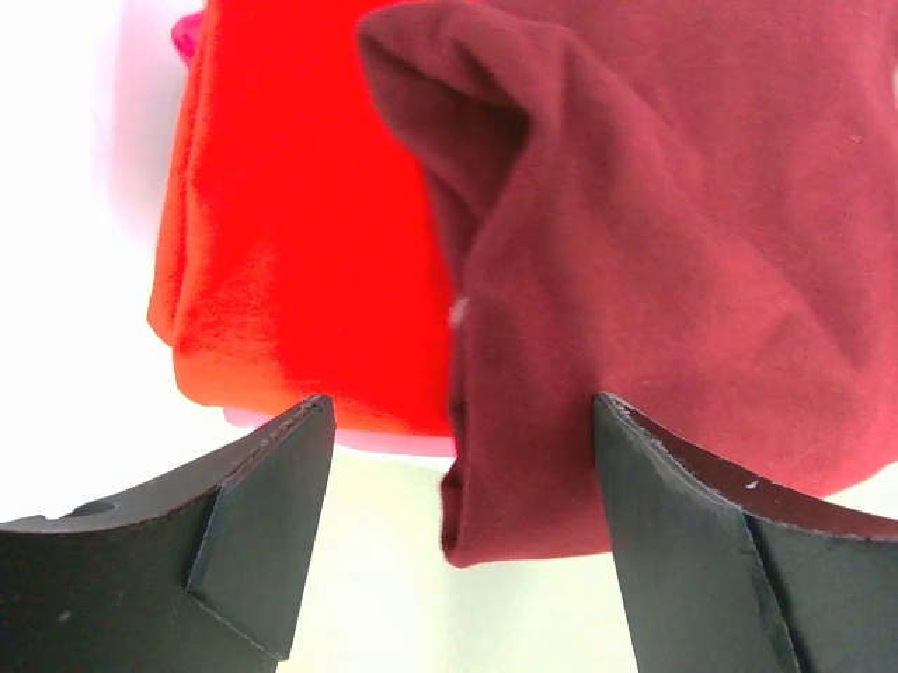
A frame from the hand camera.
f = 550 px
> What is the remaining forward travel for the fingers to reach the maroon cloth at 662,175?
49 mm
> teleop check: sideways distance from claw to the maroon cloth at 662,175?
Right 55 mm
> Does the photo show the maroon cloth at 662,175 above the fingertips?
Yes
